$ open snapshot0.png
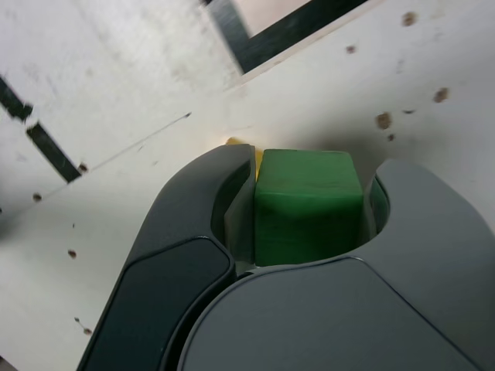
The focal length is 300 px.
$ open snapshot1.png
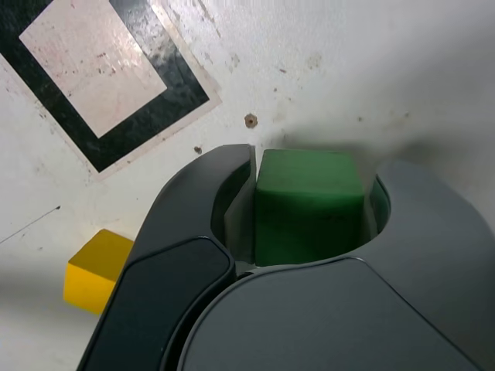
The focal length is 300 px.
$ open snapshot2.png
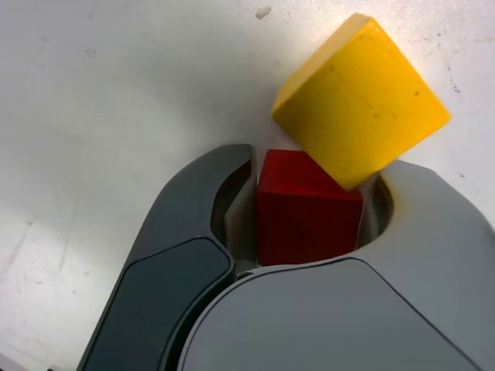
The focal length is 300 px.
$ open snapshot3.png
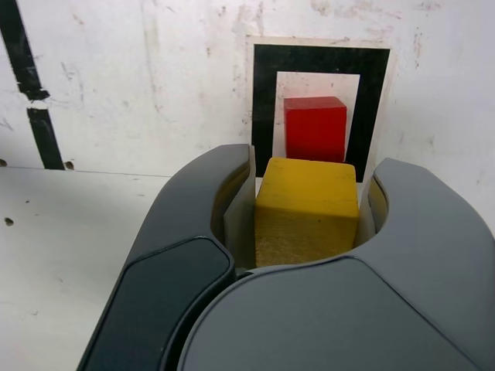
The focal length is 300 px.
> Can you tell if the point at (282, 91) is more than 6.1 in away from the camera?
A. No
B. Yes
B. Yes
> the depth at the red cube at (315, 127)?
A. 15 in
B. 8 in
B. 8 in
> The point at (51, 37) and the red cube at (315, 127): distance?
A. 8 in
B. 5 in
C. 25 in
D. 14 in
A. 8 in
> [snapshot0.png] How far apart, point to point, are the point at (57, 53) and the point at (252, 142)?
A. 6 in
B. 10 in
A. 6 in
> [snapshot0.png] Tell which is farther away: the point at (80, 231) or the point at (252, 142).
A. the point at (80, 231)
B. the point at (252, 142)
A. the point at (80, 231)
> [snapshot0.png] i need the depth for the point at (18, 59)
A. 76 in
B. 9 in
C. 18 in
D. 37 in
B. 9 in
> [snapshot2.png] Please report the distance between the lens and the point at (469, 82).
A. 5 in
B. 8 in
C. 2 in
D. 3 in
A. 5 in
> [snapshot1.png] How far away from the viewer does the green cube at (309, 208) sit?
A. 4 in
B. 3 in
A. 4 in
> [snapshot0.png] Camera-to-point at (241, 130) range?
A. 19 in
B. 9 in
B. 9 in
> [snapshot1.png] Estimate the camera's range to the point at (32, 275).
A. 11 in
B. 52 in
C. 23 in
A. 11 in
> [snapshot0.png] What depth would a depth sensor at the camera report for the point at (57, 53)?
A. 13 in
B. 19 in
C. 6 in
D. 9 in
D. 9 in
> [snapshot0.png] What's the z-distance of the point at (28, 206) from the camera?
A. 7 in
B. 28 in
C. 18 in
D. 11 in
D. 11 in
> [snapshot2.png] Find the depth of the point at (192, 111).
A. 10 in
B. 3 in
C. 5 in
C. 5 in
